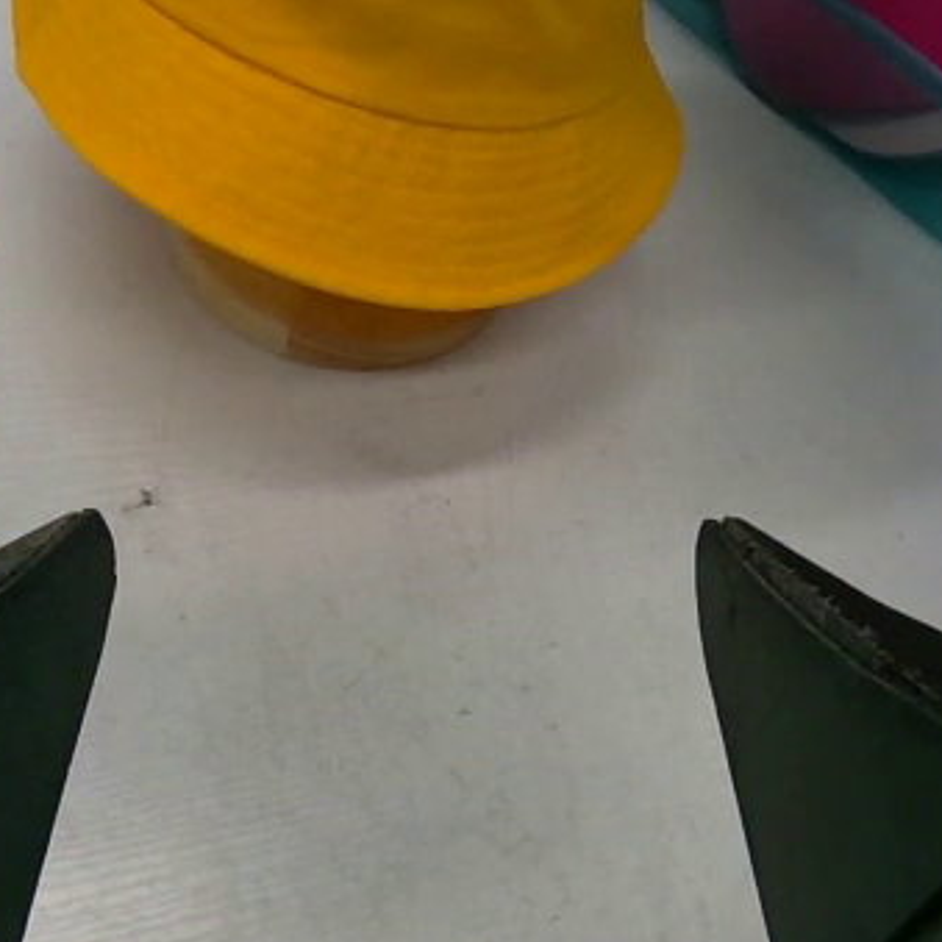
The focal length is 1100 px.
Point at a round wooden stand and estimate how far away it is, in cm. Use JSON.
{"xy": [315, 315], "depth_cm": 41.0}
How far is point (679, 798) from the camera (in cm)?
37.2
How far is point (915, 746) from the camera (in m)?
0.081
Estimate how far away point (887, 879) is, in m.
0.086
